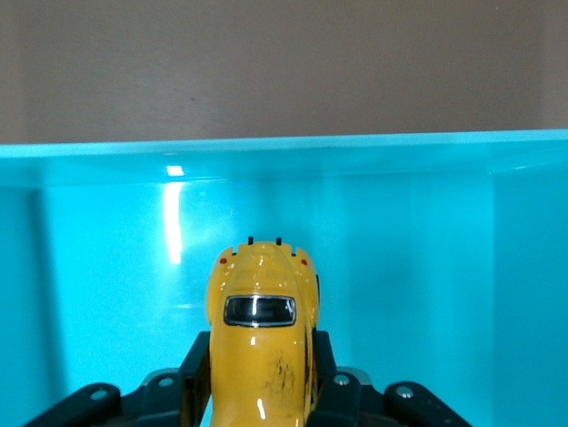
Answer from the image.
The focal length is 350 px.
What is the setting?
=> A bright blue plastic bin sits on a plain brownish-grey surface.
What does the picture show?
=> A black gripper holds a yellow toy car over a bright blue plastic container.
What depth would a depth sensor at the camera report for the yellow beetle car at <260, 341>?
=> 12.8 cm
